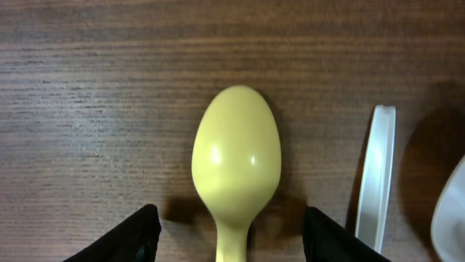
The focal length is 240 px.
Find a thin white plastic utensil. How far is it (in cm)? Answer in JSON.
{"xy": [373, 199], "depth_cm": 9.5}
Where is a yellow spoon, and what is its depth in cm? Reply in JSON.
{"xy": [236, 153], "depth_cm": 8.3}
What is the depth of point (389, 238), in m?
0.097
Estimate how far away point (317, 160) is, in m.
0.096
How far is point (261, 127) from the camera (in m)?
0.086
